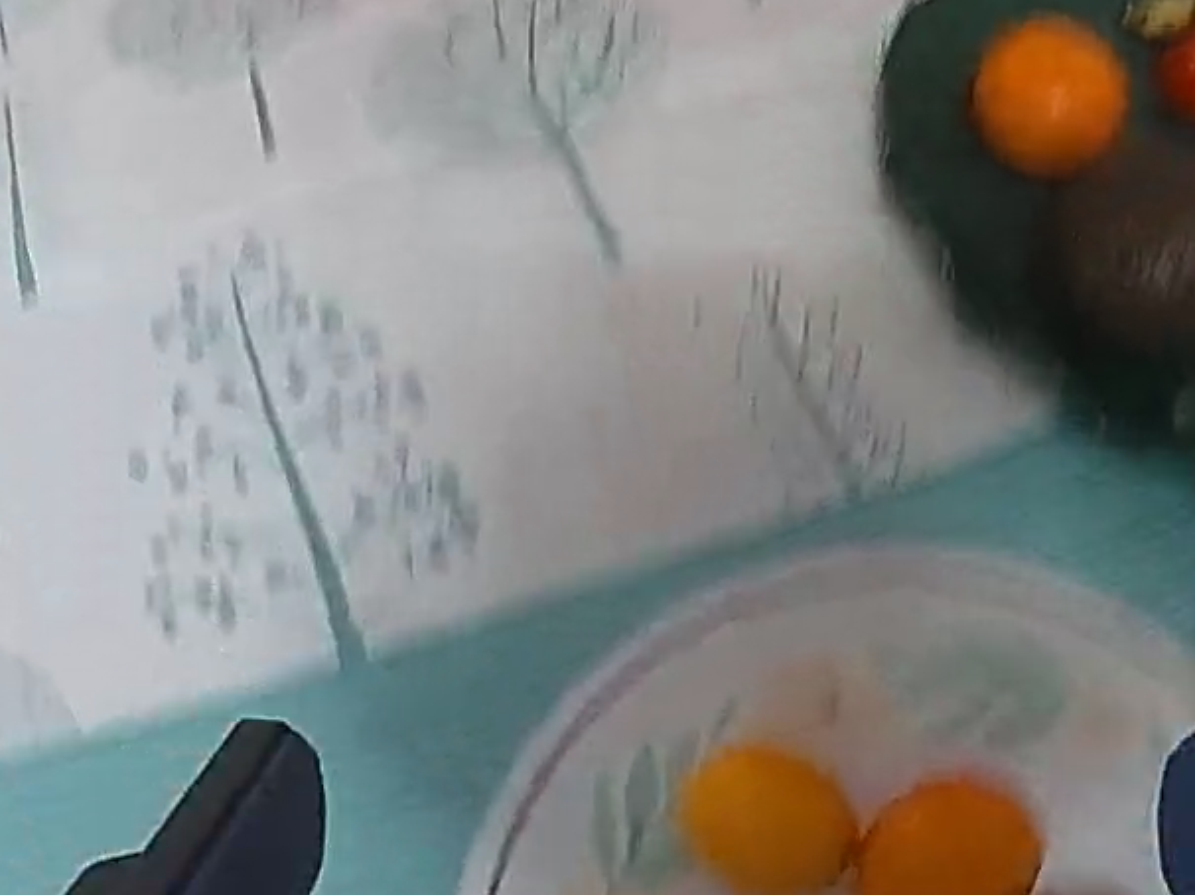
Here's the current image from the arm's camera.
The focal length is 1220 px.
[INFO] the lemon @ column 760, row 821 grasp width (inches): 1.4
[INFO] the lemon @ column 760, row 821 camera distance (inches): 9.0
